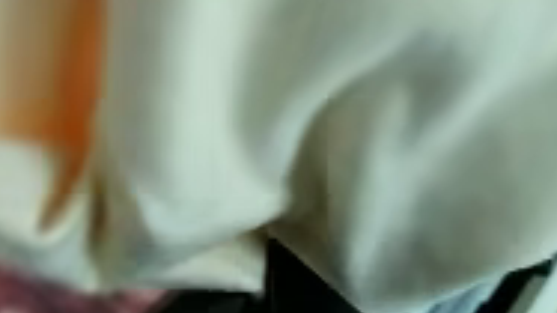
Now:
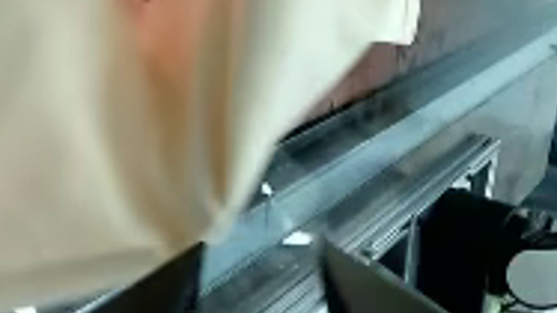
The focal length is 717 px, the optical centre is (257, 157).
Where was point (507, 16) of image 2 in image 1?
out of view
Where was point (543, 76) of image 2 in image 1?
out of view
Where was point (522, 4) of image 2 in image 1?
out of view
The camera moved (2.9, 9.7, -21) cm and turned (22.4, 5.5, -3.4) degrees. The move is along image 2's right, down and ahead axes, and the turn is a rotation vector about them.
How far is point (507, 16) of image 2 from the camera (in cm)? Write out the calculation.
Same point in image 1: out of view, so can't triangulate
Depth by eye ≈ 85.9 cm
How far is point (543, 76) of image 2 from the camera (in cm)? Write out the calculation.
Same point in image 1: out of view, so can't triangulate
Depth by eye ≈ 100.3 cm
